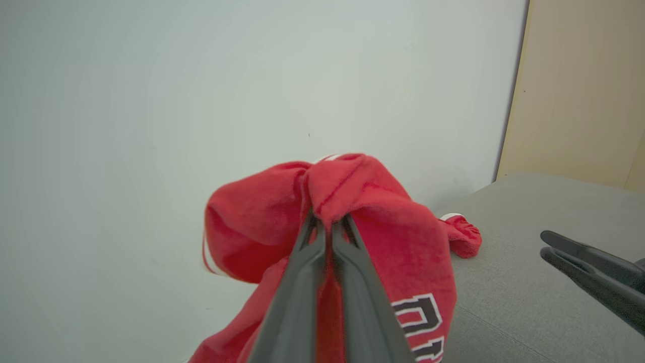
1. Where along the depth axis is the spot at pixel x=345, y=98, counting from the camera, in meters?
0.715 meters.
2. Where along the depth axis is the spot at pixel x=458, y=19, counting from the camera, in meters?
0.927 meters.
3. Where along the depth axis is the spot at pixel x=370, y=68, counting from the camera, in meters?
0.738 meters.
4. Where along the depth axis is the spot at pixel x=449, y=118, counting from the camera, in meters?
1.070 meters.
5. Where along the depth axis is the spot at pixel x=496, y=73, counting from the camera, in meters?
1.226 meters.
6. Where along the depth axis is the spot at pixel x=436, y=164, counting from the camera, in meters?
1.104 meters.
